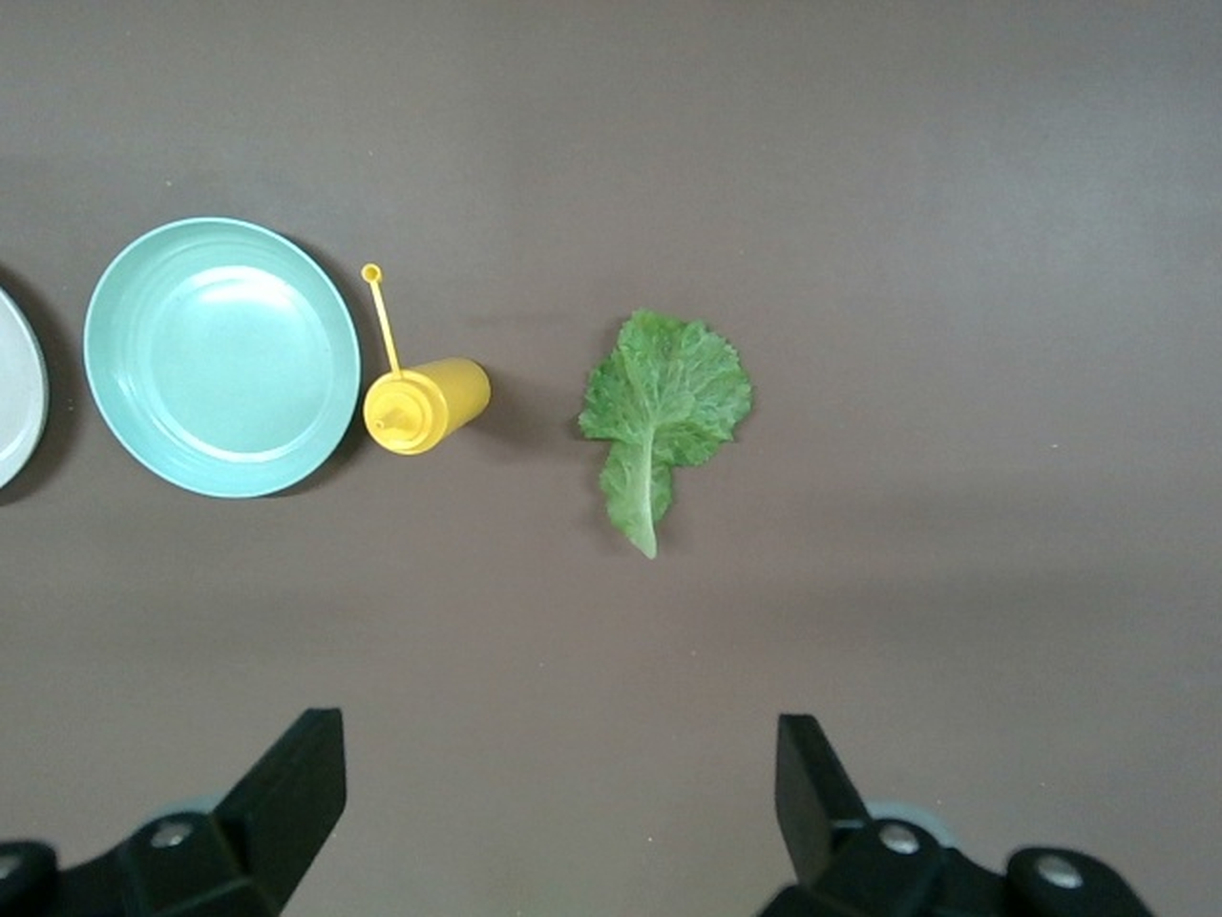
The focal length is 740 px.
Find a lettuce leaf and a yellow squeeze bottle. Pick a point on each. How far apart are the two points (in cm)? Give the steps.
Lettuce leaf: pixel (655, 411), depth ≈ 52.9 cm
Yellow squeeze bottle: pixel (424, 402), depth ≈ 40.3 cm
Gap across the image ≈ 13.3 cm
Depth gap = 52.9 − 40.3 = 12.6 cm
Straight-line distance = √(gap across the image² + depth gap²) = √(13.3² + 12.6²) = 18.3 cm
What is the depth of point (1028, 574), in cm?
56.7
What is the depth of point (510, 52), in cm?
50.8
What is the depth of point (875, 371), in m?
0.542
